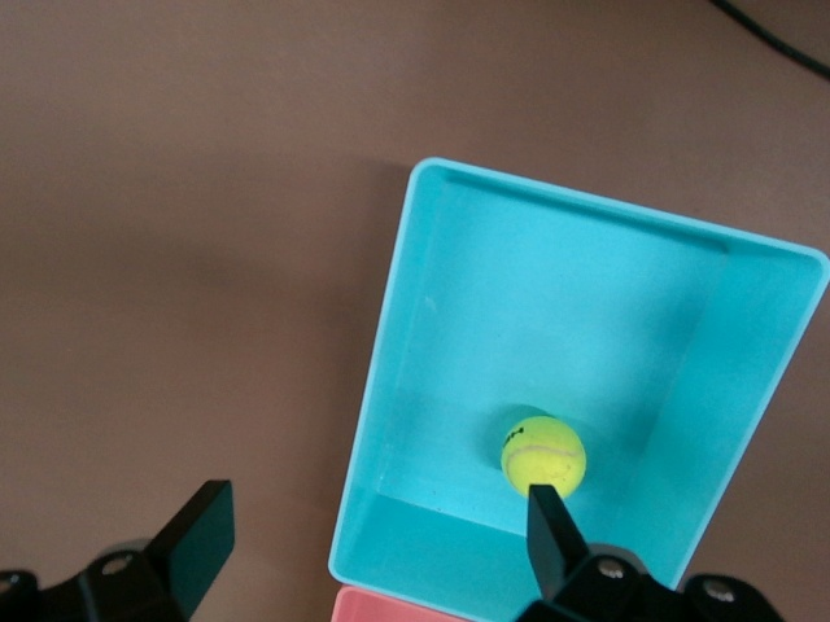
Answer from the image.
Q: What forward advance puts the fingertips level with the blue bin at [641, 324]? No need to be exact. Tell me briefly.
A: 23 cm from the fingertips.
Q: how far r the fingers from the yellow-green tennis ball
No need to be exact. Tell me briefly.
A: Around 24 cm, I'd say.
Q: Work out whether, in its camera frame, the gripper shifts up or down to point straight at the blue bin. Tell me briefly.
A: Up in the wrist-cam view.
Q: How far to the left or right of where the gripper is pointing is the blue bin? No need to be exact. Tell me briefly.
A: Best guess: 19 cm to the right.
